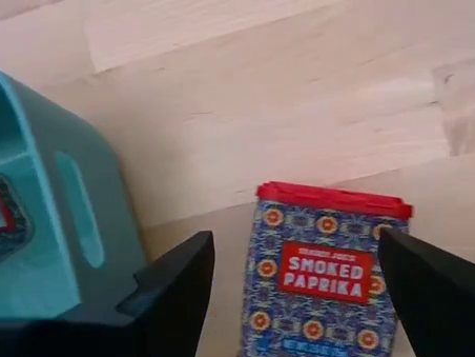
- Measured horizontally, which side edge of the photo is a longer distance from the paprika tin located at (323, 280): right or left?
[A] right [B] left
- B
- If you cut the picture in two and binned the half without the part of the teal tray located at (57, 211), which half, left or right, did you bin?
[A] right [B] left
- A
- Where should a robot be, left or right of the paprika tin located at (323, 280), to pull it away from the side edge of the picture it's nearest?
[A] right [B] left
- B
